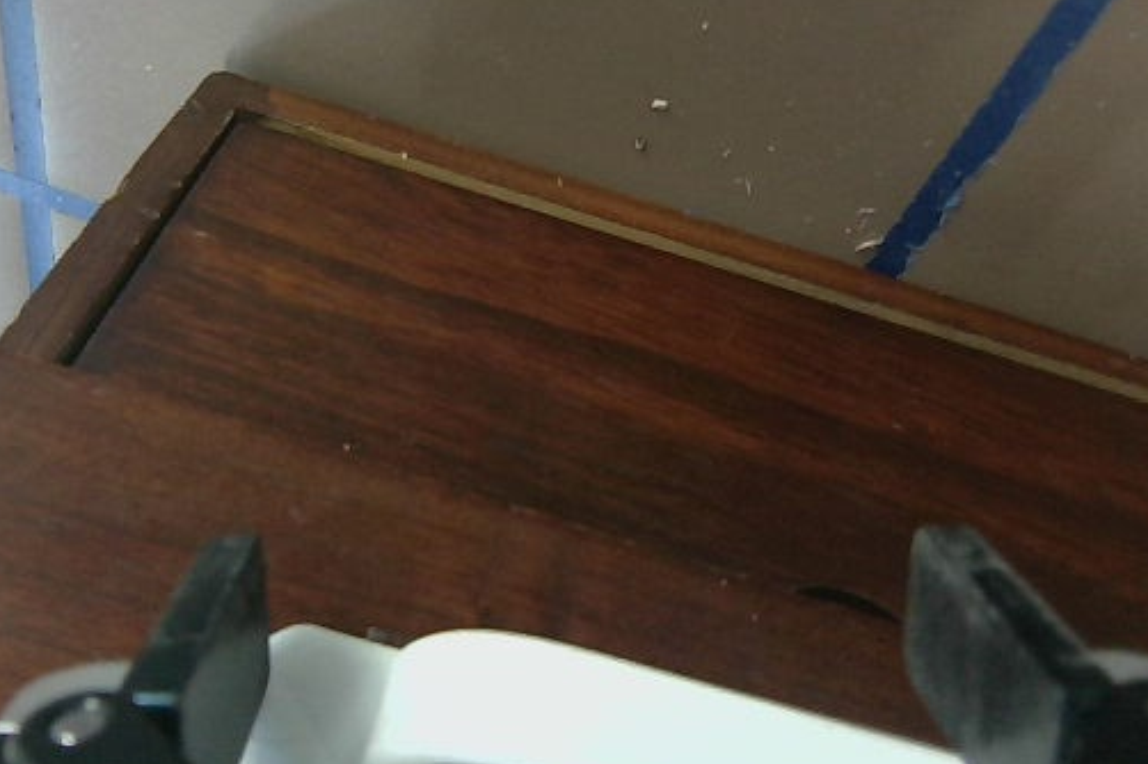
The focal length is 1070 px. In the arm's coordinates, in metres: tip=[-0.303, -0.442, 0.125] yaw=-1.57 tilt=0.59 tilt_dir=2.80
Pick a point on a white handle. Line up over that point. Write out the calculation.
White handle: at (673, 730)
Going straight down, the gripper lands at: (685, 68)
Error right in the image ≈ 0.017 m
Error up in the image ≈ -0.033 m
Image right, in the arm's axes = (cos(yaw), sin(yaw)) = (cos(-1.57), sin(-1.57)) = (0.001, -1.000)
Image up, in the arm's axes = (-sin(yaw), cos(yaw)) = (1.000, 0.001)
Move = error right · image right + error up · image up = 0.017 · (0.001, -1.000) + (-0.033) · (1.000, 0.001) = (-0.033, -0.017) m
Target = tip + move = (-0.303, -0.442) + (-0.033, -0.017) = (-0.336, -0.459) m
Length of the move = √((-0.033)² + (-0.017)²) = 0.037 m
Lined up to begin with (within 0.02 m)? 0.037 ≥ 0.02, so no
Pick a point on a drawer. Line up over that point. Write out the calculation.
Drawer: at (515, 394)
Going straight down, the gripper lands at: (685, 68)
Error right in the image ≈ -0.025 m
Error up in the image ≈ -0.041 m
Image right, in the arm's axes = (cos(yaw), sin(yaw)) = (cos(-1.57), sin(-1.57)) = (0.001, -1.000)
Image up, in the arm's axes = (-sin(yaw), cos(yaw)) = (1.000, 0.001)
Move = error right · image right + error up · image up = -0.025 · (0.001, -1.000) + (-0.041) · (1.000, 0.001) = (-0.041, 0.025) m
Target = tip + move = (-0.303, -0.442) + (-0.041, 0.025) = (-0.344, -0.417) m
Length of the move = √((-0.041)² + 0.025²) = 0.048 m
Lined up to begin with (within 0.02 m)? 0.048 ≥ 0.02, so no
